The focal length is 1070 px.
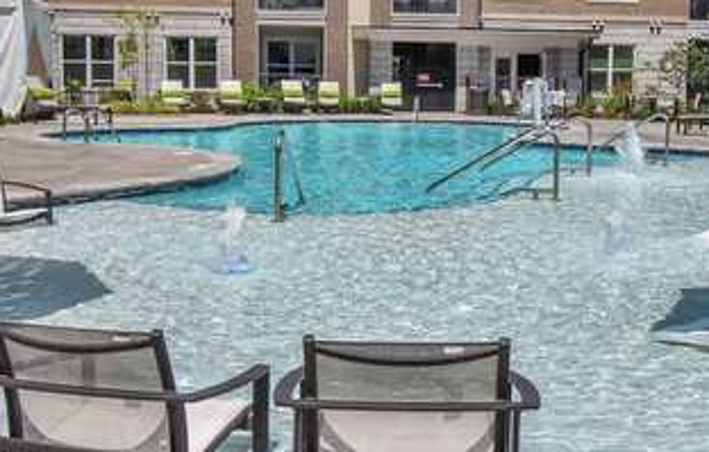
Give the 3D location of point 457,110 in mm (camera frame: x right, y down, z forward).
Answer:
(3378, -3780, 34532)

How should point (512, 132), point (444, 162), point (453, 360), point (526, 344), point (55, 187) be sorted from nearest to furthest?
point (453, 360), point (526, 344), point (55, 187), point (444, 162), point (512, 132)

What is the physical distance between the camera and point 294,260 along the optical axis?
9.51 metres

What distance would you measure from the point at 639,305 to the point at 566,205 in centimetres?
535

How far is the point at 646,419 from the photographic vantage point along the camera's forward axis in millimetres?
5500

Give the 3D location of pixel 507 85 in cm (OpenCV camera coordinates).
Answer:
(520, -478, 3578)

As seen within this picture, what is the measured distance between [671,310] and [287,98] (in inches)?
970

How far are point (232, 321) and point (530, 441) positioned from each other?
2.80 meters

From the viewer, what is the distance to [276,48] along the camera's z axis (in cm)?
3565

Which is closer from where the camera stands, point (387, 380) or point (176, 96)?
point (387, 380)

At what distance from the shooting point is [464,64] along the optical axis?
115ft

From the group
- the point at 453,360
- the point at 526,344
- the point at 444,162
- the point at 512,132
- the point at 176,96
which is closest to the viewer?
the point at 453,360

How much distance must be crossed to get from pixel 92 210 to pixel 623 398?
7611 mm

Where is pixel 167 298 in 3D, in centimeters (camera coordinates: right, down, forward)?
(-138, 53, 804)

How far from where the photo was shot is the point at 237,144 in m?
23.2

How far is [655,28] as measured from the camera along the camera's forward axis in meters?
34.5

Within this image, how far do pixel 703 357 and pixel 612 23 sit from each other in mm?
29399

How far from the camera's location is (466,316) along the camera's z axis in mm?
7518

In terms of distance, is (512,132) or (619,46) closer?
(512,132)

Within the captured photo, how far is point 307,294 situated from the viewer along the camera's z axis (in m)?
8.18

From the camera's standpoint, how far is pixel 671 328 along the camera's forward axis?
279 inches

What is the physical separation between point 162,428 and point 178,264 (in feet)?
17.1

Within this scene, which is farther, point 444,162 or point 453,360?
point 444,162
